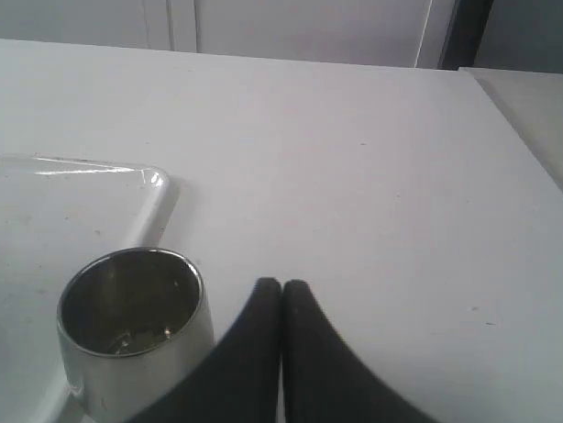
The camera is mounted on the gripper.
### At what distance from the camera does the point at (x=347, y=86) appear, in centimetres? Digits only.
64.9

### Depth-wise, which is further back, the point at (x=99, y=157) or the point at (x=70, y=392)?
point at (x=99, y=157)

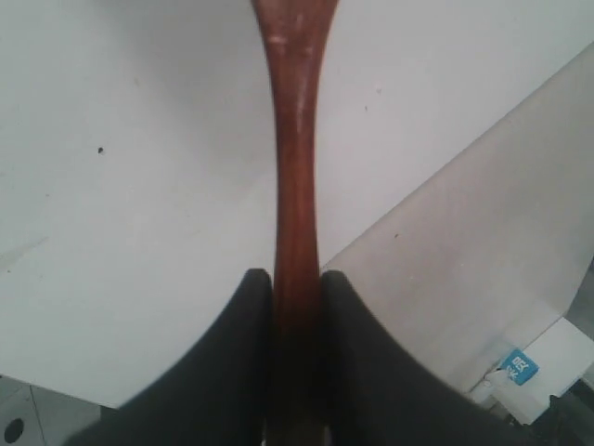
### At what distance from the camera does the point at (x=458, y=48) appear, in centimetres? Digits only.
34.2

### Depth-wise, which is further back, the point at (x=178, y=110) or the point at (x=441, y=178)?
point at (x=441, y=178)

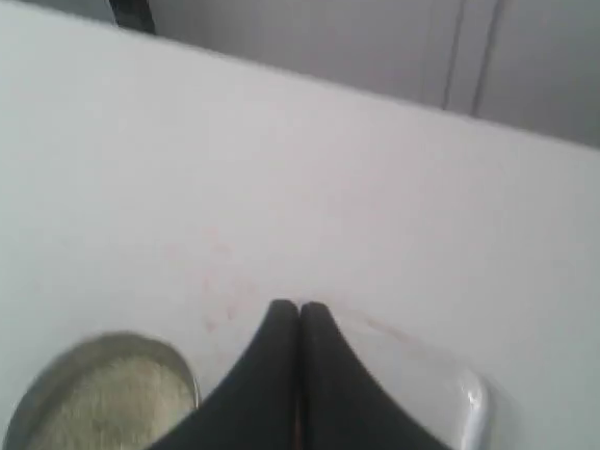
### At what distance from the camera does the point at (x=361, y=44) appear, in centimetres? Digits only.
112.5

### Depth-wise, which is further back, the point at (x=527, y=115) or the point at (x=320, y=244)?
point at (x=527, y=115)

